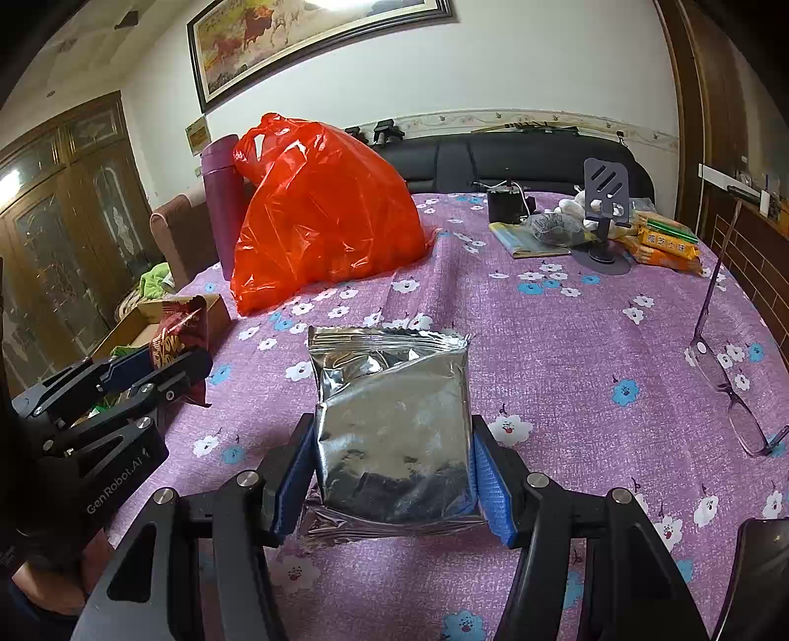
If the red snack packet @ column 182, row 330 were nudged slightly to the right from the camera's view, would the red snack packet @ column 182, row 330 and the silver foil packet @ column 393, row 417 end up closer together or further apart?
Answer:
Closer together
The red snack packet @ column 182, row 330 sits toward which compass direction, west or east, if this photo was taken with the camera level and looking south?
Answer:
East
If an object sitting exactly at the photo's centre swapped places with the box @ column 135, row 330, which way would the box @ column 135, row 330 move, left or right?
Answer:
Right
